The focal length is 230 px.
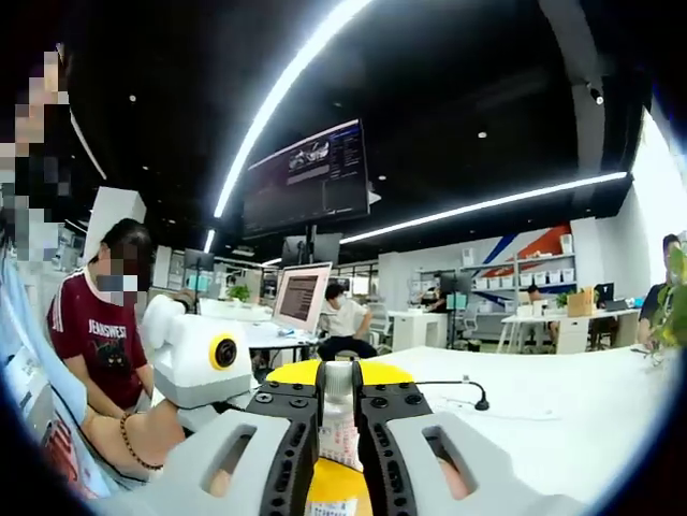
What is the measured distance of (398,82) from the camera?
1632 millimetres

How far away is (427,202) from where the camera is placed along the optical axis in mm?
3805

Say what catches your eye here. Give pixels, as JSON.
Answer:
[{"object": "bead bracelet", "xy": [125, 436]}, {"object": "table", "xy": [537, 415]}, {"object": "cable", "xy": [479, 389]}, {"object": "red shirt", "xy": [102, 333]}]

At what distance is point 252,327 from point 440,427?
2.638ft

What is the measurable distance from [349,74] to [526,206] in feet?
13.451

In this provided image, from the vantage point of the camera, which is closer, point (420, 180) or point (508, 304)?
point (420, 180)

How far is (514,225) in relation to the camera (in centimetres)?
403.2

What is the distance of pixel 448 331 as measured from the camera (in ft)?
12.392

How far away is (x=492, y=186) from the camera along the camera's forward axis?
118.43 inches

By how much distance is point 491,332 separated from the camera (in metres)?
3.909

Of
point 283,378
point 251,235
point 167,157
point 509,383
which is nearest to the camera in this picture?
point 283,378

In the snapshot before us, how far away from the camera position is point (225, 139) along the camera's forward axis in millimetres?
2315

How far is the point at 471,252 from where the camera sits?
468.2 cm

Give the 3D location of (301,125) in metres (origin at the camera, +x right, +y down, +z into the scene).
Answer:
(-0.461, -1.533, 2.283)

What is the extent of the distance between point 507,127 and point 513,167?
883 mm

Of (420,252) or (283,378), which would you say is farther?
(420,252)

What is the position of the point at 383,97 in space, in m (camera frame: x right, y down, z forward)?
(0.433, -1.621, 1.850)

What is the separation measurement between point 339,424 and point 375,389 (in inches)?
1.69
